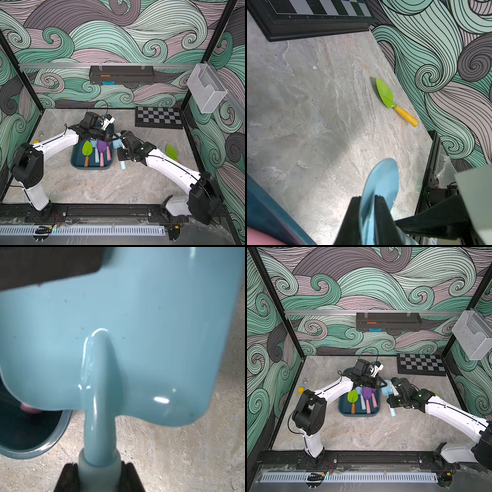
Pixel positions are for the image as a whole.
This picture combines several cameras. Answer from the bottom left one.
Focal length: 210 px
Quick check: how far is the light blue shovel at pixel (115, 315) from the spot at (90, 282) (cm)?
approximately 1.3 cm
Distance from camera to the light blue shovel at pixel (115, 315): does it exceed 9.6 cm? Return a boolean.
false
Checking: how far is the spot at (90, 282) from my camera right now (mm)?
approximately 68 mm
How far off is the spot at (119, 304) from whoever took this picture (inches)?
approximately 2.8 in
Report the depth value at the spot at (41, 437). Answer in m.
approximately 0.182 m
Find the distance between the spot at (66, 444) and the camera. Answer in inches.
approximately 9.5 in
